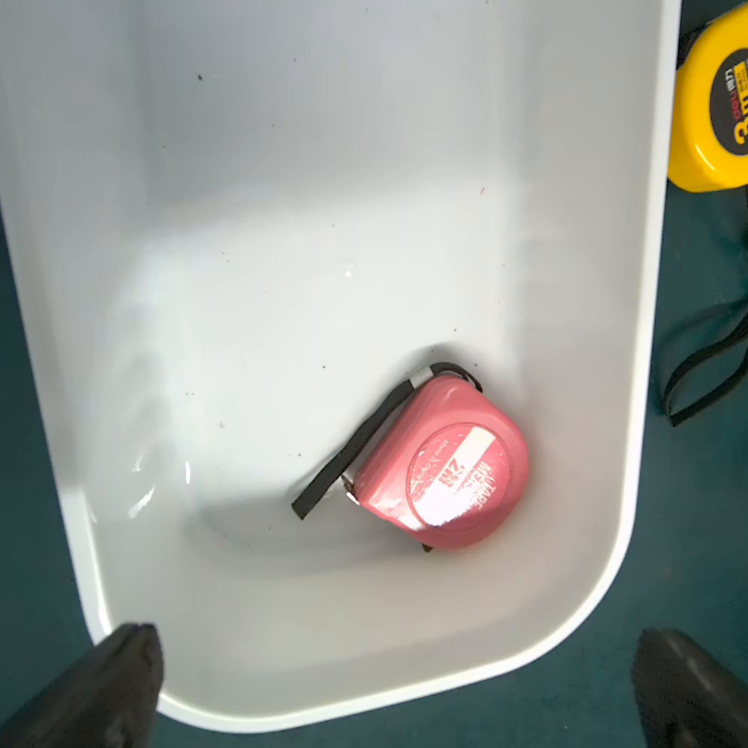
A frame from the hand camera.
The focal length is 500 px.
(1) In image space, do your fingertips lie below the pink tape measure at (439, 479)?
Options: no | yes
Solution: yes
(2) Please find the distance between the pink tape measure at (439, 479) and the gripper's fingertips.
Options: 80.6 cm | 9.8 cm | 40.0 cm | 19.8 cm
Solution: 9.8 cm
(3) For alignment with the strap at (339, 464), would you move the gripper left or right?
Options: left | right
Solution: left
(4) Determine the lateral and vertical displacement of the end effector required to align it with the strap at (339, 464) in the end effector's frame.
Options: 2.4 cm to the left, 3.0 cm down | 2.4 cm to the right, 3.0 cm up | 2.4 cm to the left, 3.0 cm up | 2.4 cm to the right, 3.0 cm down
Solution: 2.4 cm to the left, 3.0 cm down
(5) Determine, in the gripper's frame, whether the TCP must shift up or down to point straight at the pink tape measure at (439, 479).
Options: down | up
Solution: down
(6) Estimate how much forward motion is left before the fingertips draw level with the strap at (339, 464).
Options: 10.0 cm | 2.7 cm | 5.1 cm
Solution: 10.0 cm
